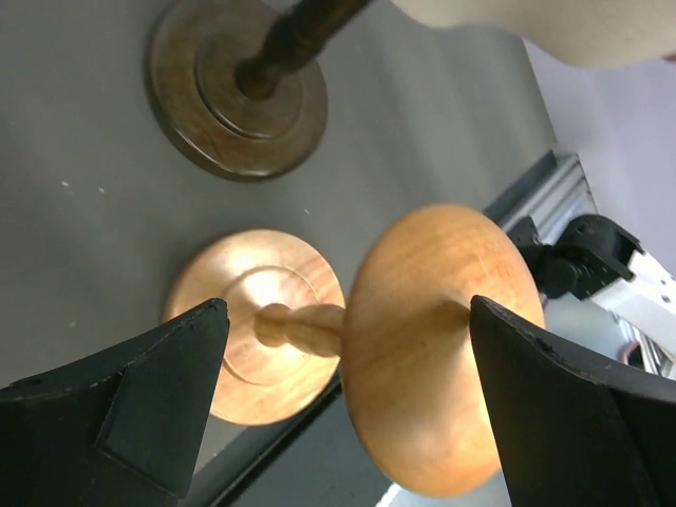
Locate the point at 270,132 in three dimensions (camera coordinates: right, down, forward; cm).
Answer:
(-6.0, -10.0, 34.0)

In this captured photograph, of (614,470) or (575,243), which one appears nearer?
(614,470)

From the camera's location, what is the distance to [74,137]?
27.7 centimetres

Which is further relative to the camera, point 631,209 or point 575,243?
point 631,209

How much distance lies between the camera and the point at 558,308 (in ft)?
2.088

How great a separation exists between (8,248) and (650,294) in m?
0.544

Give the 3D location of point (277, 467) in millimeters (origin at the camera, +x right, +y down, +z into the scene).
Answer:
(-56, 181, 348)

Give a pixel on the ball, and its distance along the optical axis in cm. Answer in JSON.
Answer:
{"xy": [438, 338], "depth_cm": 15.0}

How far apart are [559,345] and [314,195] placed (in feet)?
1.026

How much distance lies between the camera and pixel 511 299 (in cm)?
17.1

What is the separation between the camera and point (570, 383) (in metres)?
0.080

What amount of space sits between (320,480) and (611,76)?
2.259 feet

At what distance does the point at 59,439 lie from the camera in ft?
0.212

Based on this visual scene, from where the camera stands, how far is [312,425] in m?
0.372

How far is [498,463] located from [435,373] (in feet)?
0.179

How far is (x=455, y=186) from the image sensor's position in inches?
20.28

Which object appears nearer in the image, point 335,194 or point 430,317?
point 430,317

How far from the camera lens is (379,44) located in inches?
17.79
